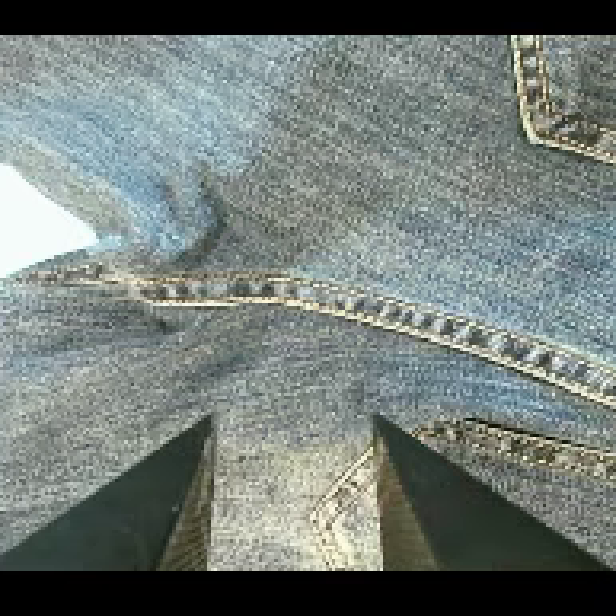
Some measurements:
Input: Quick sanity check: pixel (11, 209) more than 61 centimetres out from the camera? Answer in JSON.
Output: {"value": false}
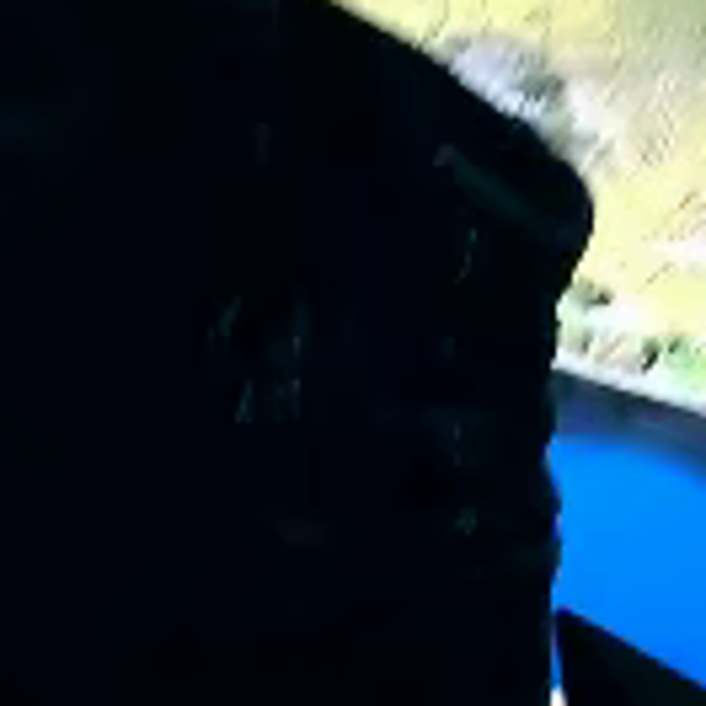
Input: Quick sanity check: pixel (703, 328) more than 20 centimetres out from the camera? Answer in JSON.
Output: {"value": true}
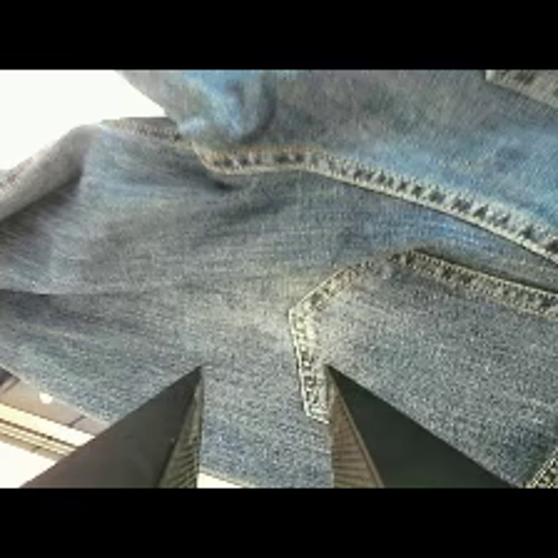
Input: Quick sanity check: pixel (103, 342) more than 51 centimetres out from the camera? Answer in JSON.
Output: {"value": false}
